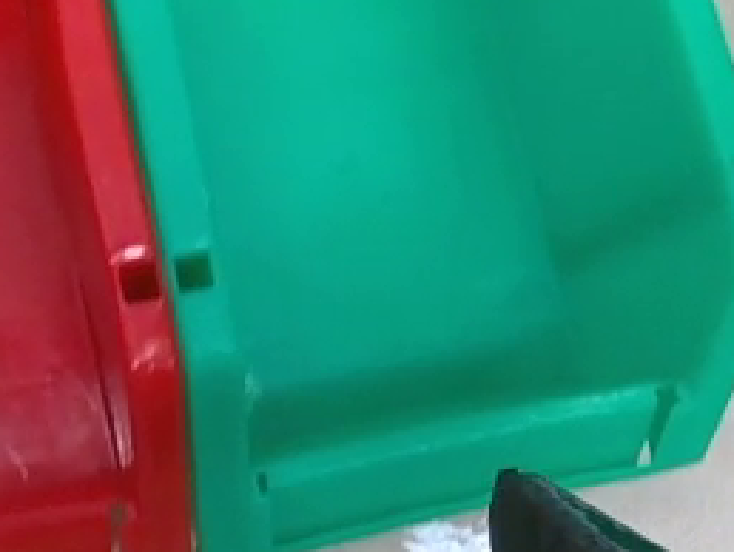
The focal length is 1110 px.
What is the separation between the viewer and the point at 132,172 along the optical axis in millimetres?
199

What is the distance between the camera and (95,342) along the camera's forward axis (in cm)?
24.7

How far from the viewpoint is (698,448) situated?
261 millimetres

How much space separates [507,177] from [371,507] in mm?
103

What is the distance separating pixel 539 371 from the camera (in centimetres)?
29.0

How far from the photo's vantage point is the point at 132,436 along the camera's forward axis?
0.200 metres

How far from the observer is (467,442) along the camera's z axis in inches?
9.23

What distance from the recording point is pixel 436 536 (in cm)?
27.5

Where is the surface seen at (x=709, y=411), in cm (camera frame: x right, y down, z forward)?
(7.4, 3.0, 25.2)

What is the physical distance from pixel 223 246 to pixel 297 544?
0.263ft

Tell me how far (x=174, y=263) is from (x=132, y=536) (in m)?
0.059

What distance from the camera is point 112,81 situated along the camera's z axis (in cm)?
20.4

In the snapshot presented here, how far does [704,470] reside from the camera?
0.296 metres

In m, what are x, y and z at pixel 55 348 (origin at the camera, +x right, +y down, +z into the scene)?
(-0.075, 0.017, 0.260)

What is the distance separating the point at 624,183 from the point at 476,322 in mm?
53

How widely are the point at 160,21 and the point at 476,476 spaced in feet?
0.381

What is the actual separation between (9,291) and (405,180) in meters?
0.104

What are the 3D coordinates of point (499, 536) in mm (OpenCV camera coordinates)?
(17, 35, 151)
